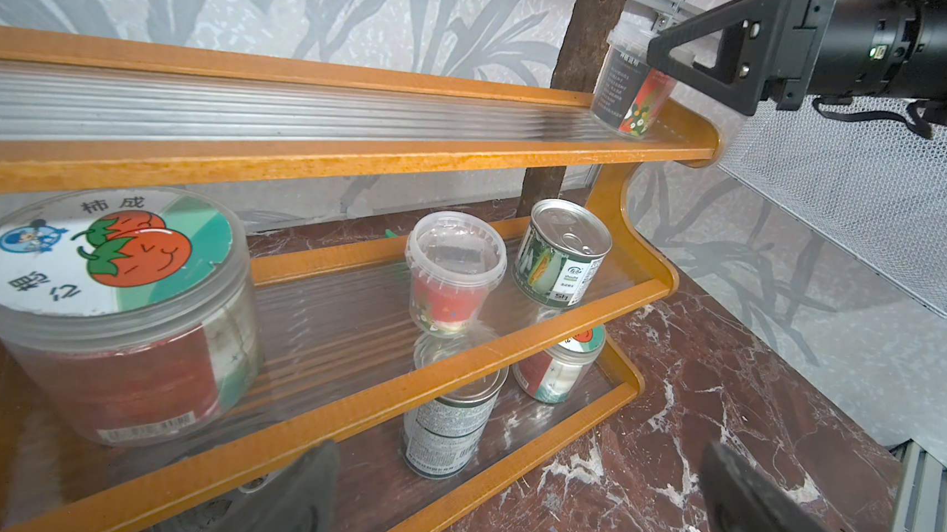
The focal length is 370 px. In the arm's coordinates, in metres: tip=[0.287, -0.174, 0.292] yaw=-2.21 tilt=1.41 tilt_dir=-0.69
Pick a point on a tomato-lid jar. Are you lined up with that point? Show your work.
Tomato-lid jar: at (121, 305)
Where the gripper would land, going straight down: below the image
Error right in the image ≈ -0.140 m
Error up in the image ≈ 0.053 m
Image right, in the arm's axes = (cos(yaw), sin(yaw)) = (cos(-2.21), sin(-2.21)) = (-0.597, -0.803)
Image up, in the arm's axes = (-sin(yaw), cos(yaw)) = (0.803, -0.597)
Move = error right · image right + error up · image up = -0.140 · (-0.597, -0.803) + 0.053 · (0.803, -0.597) = (0.126, 0.081) m
Goal = tip + move = (0.287, -0.174) + (0.126, 0.081) = (0.413, -0.093) m
Length of the move = √(0.126² + 0.081²) = 0.150 m
Lined up (within 0.02 m)? 0.150 ≥ 0.02, so no
